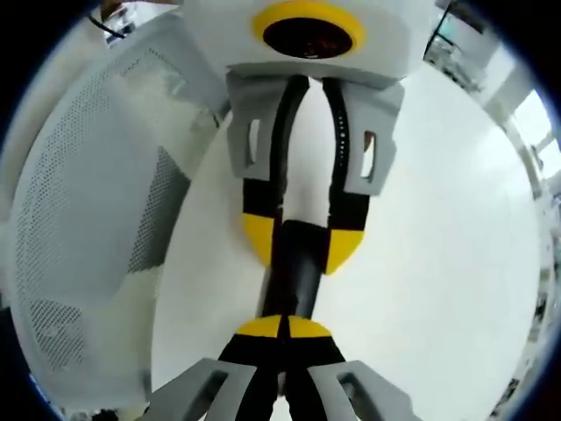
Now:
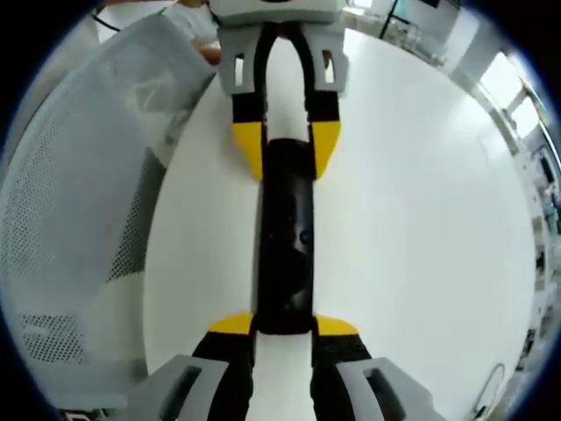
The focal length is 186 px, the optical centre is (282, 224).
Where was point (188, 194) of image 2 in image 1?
[196, 263]
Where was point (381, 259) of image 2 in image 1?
[362, 350]
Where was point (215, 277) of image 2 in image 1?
[216, 341]
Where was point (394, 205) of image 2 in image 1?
[393, 303]
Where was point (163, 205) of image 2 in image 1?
[172, 266]
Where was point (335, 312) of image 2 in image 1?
hidden
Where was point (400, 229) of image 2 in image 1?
[390, 325]
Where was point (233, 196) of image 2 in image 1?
[239, 277]
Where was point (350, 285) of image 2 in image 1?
hidden
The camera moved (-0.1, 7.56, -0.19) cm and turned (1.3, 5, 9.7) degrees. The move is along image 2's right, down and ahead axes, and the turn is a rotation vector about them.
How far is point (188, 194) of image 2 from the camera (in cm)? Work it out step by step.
Match in image 1: (196, 263)
Lens distortion: too large to triangulate
Depth by eye ≈ 14.2 cm
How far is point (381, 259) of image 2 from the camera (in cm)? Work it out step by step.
Match in image 1: (362, 350)
Lens distortion: too large to triangulate
Depth by eye ≈ 13.4 cm
